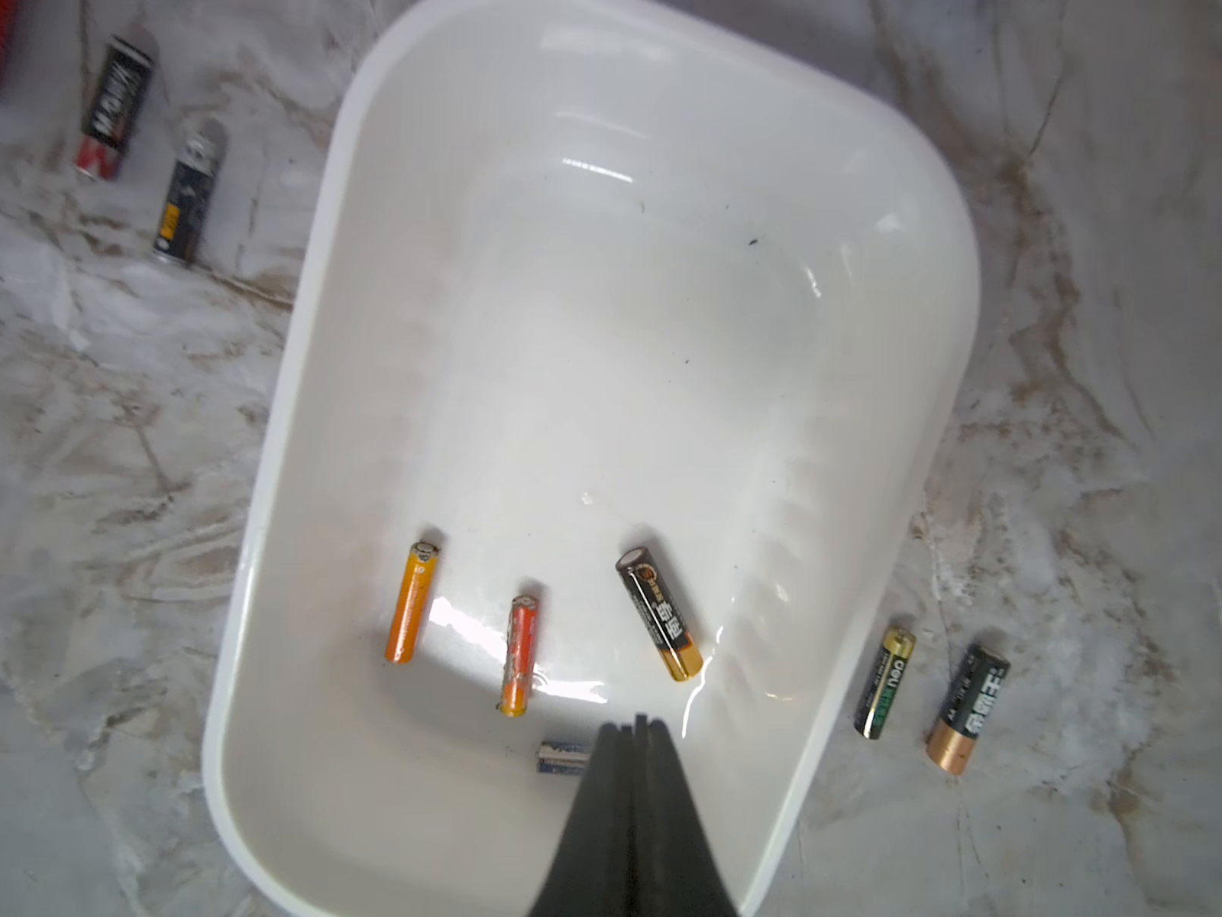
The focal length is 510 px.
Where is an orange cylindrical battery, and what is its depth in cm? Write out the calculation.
Location: (413, 597)
Opposite edges: (398, 662), (426, 543)
Size in the image = sqrt((426 - 398)**2 + (662 - 543)**2) = 122 px
Physical size ~ 4.5 cm
Depth = focal length * physical size / size in the image = 510 * 4.5 / 122 = 18.8 cm
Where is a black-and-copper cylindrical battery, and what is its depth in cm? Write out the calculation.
Location: (897, 644)
Opposite edges: (863, 735), (904, 629)
Size in the image = sqrt((904 - 863)**2 + (735 - 629)**2) = 114 px
Physical size ~ 4.5 cm
Depth = focal length * physical size / size in the image = 510 * 4.5 / 114 = 20.1 cm
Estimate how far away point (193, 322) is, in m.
0.19
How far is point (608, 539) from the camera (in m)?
0.20
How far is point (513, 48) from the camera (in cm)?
13.0
